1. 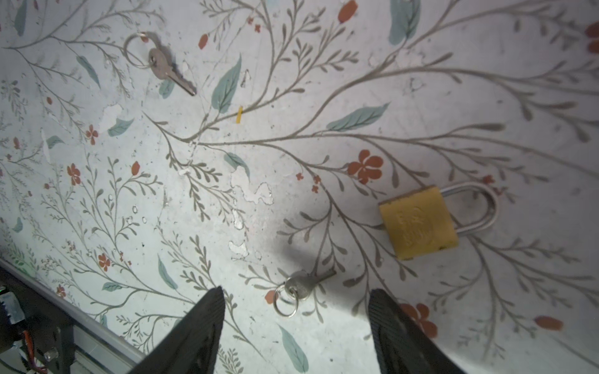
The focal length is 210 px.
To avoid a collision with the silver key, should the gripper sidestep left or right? right
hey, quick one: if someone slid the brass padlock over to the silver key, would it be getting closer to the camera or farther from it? farther
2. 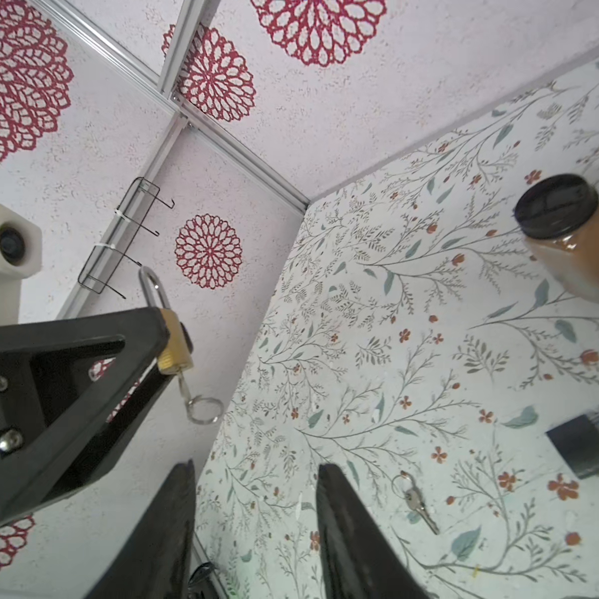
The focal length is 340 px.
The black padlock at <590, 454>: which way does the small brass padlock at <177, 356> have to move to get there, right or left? right
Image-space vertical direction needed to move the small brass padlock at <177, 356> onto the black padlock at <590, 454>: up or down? down
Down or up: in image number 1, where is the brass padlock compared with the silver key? down
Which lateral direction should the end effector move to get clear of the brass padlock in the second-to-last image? left
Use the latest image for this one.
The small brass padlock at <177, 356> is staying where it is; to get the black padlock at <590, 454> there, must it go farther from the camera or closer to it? closer
